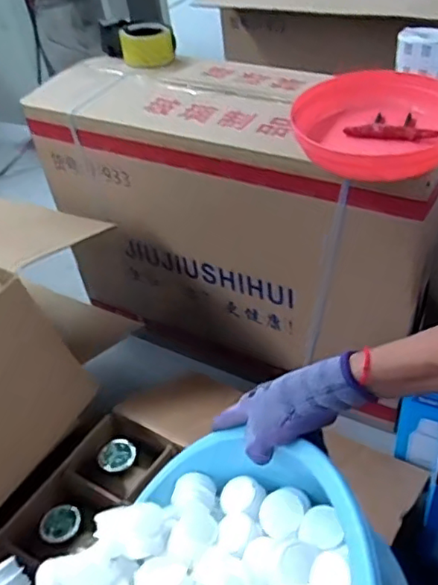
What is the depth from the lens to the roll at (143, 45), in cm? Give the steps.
Edges: (119, 44), (174, 44)
Actual size across the view ≈ 10.5 cm
Size in pixels = 174 − 119 = 55 px
Focal length ≈ 580 px
Depth = focal length × actual size ÷ size in pixels = 580 × 10.5 ÷ 55 = 110.7 cm
